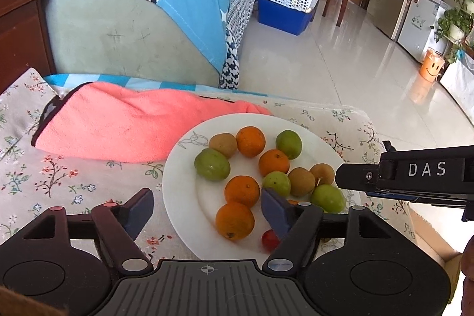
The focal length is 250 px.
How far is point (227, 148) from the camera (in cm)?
24.8
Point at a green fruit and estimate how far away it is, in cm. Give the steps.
Location: (210, 163)
Edge pixels: (196, 156), (229, 175)
Apparent size = sqrt((229 - 196)**2 + (175 - 156)**2) = 38 px
Actual size ~ 3.5 cm
Depth = focal length * actual size / apparent size = 250 * 3.5 / 38 = 23.0 cm
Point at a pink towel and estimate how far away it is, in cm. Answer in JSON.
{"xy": [101, 121], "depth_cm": 26.5}
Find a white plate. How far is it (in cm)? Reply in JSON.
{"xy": [192, 199], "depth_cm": 21.8}
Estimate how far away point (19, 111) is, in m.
0.282
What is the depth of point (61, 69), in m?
0.410
